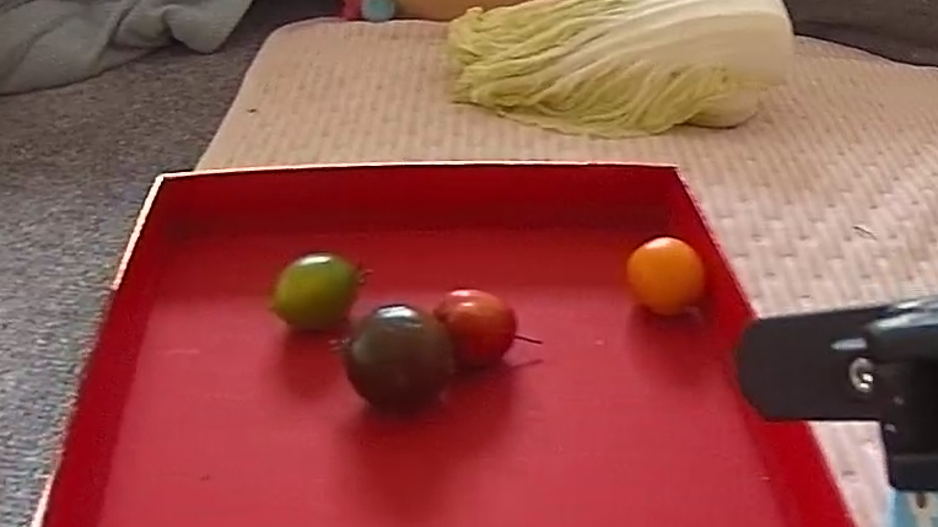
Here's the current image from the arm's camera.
[request] Moving straight from the camera at a steady speed, which of the dark purple tomato at (x=400, y=356) or the ribbed napa cabbage would be reached later?
[reply] the ribbed napa cabbage
[request] If the ribbed napa cabbage were put where the dark purple tomato at (x=400, y=356) is and the dark purple tomato at (x=400, y=356) where the ribbed napa cabbage is, would the dark purple tomato at (x=400, y=356) be moving toward the camera?
[reply] no
[request] Is a leftward move in the image the correct choice for getting from the dark purple tomato at (x=400, y=356) to the ribbed napa cabbage?
[reply] no
